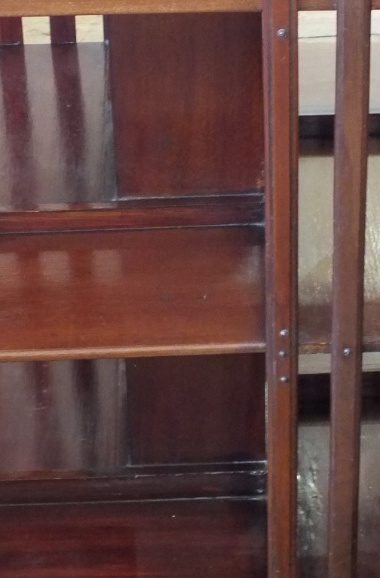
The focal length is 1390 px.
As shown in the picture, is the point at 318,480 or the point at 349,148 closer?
the point at 349,148

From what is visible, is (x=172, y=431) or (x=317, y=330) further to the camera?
(x=172, y=431)

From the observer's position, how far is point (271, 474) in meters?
1.25

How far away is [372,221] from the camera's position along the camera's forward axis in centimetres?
137

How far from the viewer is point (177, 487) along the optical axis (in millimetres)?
1480

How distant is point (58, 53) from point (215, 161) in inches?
15.5

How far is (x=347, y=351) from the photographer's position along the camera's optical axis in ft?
3.95

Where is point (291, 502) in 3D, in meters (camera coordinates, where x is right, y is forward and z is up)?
(0.09, 1.26, -0.19)

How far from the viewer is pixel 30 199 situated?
1.33m

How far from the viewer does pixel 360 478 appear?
152 cm

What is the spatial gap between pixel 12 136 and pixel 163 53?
0.27 m

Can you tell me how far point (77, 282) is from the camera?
125cm

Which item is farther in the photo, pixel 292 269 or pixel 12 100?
pixel 12 100

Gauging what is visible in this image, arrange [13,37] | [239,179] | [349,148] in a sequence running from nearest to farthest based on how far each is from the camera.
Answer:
1. [349,148]
2. [239,179]
3. [13,37]

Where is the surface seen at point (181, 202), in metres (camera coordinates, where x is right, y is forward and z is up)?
(-0.01, 1.31, 0.08)

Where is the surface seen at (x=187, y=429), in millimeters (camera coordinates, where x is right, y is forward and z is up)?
(-3, 1501, -151)

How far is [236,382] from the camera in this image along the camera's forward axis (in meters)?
1.48

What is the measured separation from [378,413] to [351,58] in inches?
25.6

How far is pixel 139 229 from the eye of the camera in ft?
4.28

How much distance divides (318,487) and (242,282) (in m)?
0.35

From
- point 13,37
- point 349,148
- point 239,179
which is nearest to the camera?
point 349,148

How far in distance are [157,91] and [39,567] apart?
0.50m

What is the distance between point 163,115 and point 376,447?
1.62ft
